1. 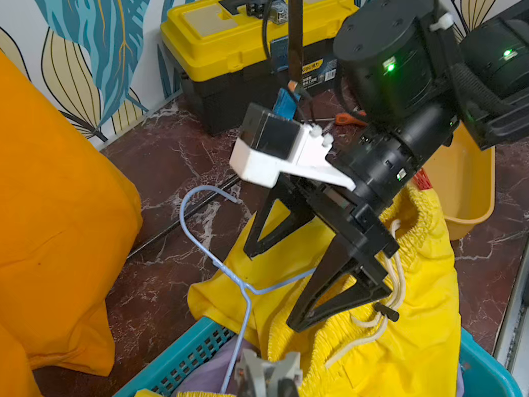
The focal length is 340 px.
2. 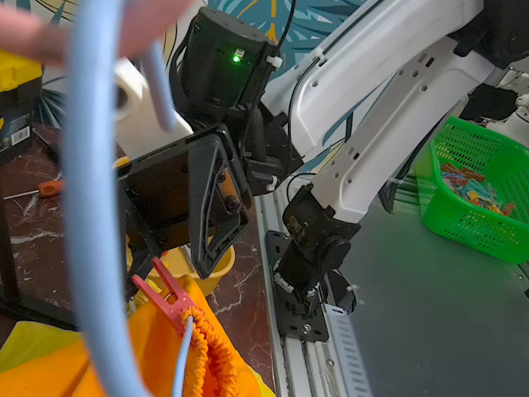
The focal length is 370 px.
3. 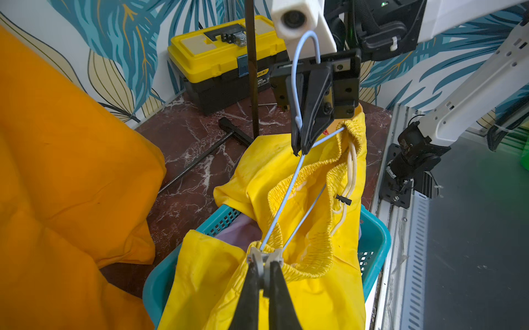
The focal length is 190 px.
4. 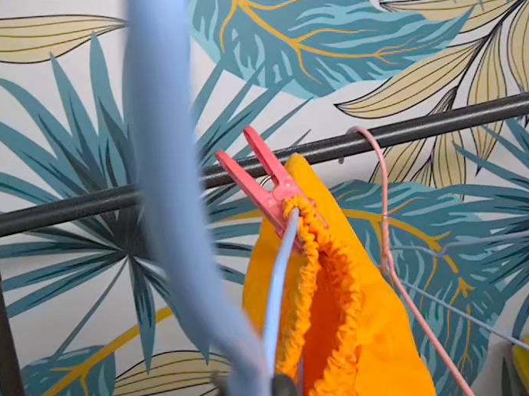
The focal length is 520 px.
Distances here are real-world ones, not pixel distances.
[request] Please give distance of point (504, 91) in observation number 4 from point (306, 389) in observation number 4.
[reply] approximately 835 mm
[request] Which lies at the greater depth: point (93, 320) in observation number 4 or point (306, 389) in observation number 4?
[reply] point (93, 320) in observation number 4
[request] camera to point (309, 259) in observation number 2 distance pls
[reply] approximately 542 mm
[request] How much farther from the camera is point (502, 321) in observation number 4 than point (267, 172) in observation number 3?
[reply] 607 mm
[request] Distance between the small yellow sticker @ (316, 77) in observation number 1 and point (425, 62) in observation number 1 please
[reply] approximately 503 mm
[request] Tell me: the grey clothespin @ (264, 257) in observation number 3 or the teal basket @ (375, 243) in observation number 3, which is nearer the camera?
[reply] the grey clothespin
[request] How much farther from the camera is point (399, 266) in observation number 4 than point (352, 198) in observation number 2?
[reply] 358 mm
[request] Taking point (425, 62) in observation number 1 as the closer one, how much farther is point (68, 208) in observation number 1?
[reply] approximately 172 mm
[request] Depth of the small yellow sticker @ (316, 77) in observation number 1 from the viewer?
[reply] approximately 712 mm
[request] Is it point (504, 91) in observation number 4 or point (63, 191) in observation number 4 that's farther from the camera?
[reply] point (504, 91) in observation number 4
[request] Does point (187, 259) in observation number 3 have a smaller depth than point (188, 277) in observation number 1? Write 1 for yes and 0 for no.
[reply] 1
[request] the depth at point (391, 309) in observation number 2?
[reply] approximately 645 mm
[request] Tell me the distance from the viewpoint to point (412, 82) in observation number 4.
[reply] approximately 799 mm
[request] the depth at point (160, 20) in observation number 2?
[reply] approximately 60 mm
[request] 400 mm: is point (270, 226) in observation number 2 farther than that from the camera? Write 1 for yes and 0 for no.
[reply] 1
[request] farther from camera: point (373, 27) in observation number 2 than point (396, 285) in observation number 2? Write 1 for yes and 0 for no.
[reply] 0
